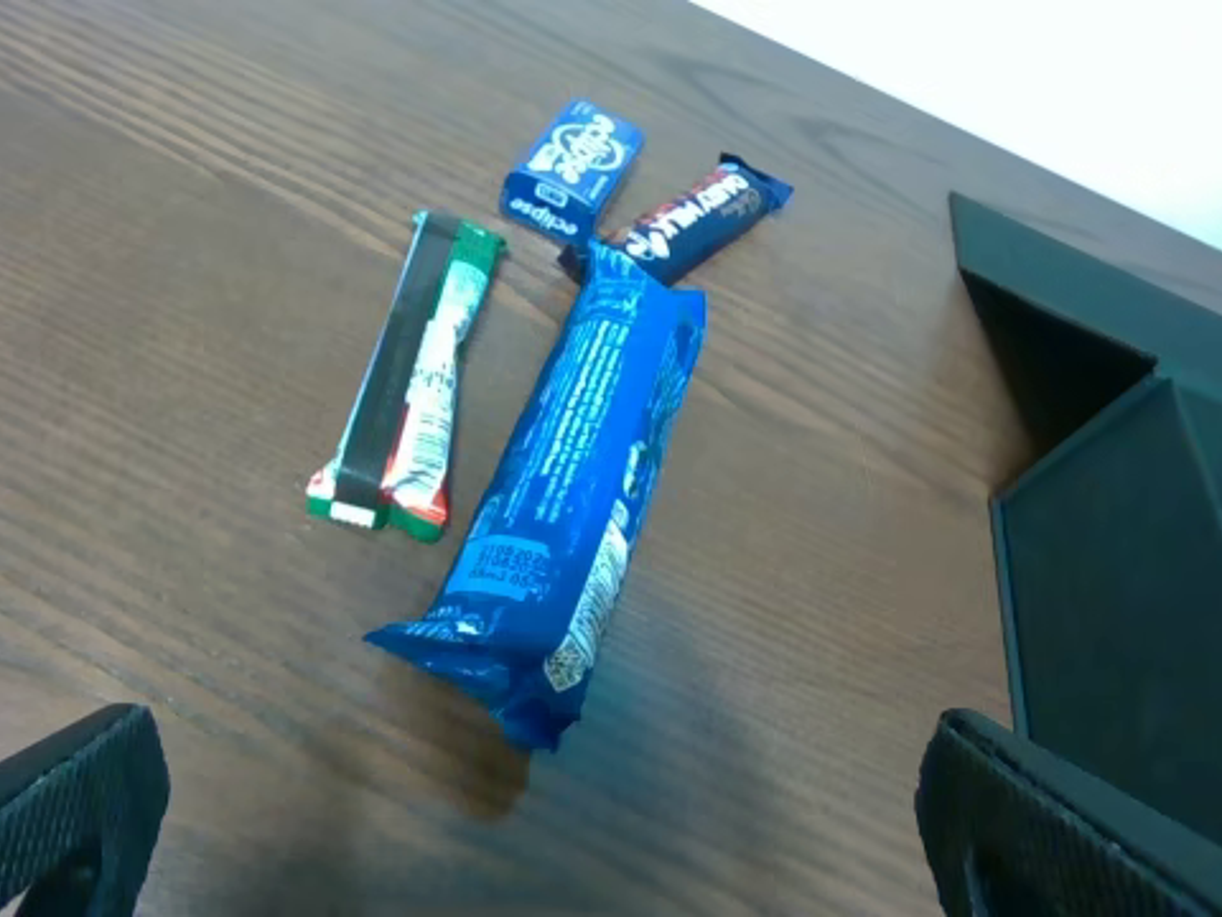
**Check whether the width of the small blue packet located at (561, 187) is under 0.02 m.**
No

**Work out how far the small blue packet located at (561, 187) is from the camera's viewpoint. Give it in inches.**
Estimated at 13.0 in.

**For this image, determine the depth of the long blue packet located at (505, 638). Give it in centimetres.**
18.9 cm, roughly.

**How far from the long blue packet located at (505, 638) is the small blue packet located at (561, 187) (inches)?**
Estimated: 8.1 in.

